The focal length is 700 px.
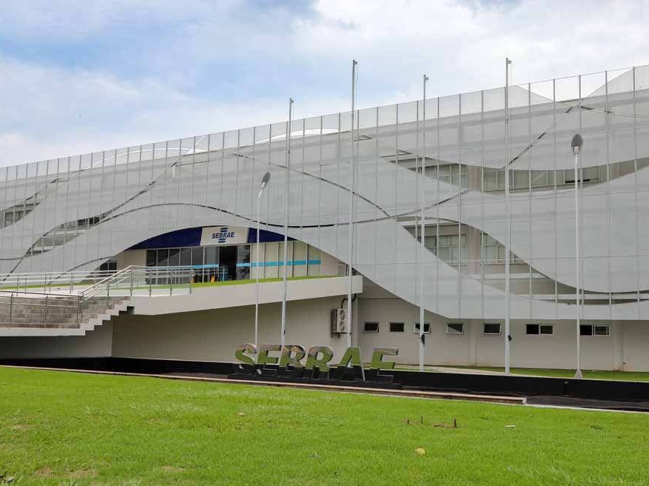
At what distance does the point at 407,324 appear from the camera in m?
37.4

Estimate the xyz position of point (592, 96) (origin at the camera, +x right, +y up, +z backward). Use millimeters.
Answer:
(12128, 6637, -32150)

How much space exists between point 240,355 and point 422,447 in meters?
16.6

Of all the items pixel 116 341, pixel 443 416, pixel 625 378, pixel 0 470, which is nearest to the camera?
pixel 0 470

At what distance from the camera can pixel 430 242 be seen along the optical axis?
36.2 m

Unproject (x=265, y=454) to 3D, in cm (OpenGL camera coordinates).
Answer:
(-64, -232, -772)

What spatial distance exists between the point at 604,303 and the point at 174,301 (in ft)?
61.4

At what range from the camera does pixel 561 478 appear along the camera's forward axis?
6.98 m

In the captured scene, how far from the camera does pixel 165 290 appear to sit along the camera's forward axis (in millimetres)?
29748

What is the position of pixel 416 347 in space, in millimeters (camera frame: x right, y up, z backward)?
(4788, -5469, -36788)

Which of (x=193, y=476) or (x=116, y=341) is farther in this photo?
(x=116, y=341)

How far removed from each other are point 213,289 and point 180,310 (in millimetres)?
2040

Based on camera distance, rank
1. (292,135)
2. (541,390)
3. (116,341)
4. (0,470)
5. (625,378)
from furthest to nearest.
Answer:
1. (292,135)
2. (116,341)
3. (625,378)
4. (541,390)
5. (0,470)

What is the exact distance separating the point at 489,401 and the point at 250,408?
6.07m

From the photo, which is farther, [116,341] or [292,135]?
[292,135]

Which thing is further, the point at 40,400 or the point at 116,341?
the point at 116,341

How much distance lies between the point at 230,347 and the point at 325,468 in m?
28.0

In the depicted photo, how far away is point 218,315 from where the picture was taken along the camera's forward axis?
114ft

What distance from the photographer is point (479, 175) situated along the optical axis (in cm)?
3469

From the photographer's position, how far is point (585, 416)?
1238 centimetres

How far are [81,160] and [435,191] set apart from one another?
26614 mm

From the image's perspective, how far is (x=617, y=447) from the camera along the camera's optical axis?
8.71m

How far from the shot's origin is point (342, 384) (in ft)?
68.1
